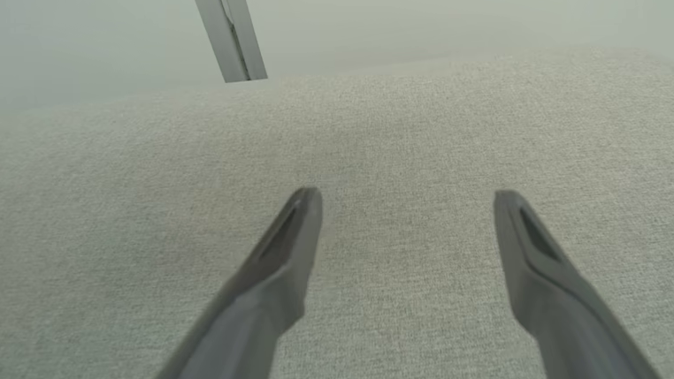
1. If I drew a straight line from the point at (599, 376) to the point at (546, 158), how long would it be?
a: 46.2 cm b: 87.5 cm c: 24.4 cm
c
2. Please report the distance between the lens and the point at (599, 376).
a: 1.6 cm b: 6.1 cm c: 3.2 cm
b
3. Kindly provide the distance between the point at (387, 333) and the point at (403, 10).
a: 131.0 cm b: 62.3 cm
b
